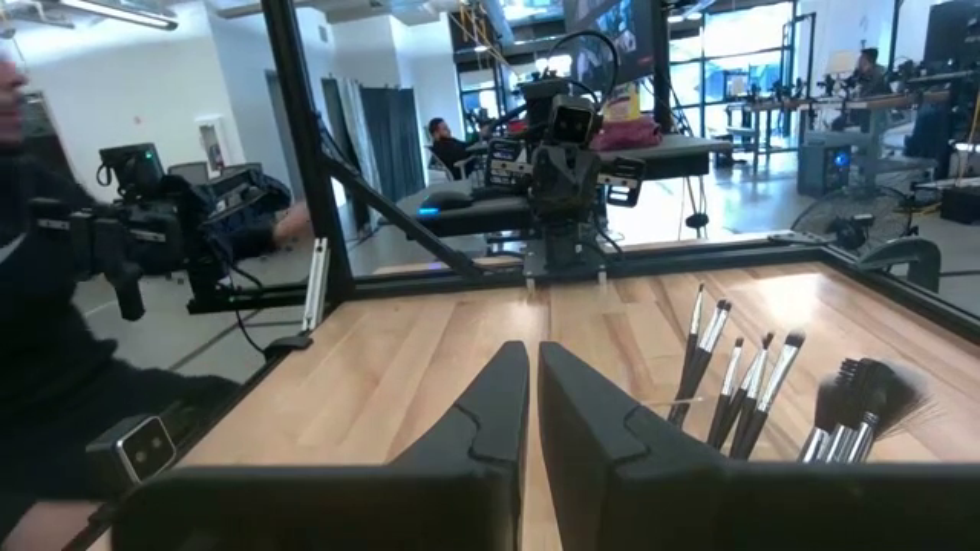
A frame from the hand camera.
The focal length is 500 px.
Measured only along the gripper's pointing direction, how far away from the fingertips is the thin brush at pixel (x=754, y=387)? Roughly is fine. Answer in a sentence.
Depth-wise, along the approach, the thin brush at pixel (x=754, y=387) lies in front of the fingers by 14 centimetres.

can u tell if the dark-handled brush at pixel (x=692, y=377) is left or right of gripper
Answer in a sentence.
To line up with the dark-handled brush at pixel (x=692, y=377), the gripper must shift right.

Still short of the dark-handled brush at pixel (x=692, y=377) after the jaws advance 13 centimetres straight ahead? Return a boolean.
True

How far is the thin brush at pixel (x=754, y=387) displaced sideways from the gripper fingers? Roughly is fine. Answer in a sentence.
The side-to-side move that centers the gripper on the thin brush at pixel (x=754, y=387) is 14 centimetres right.

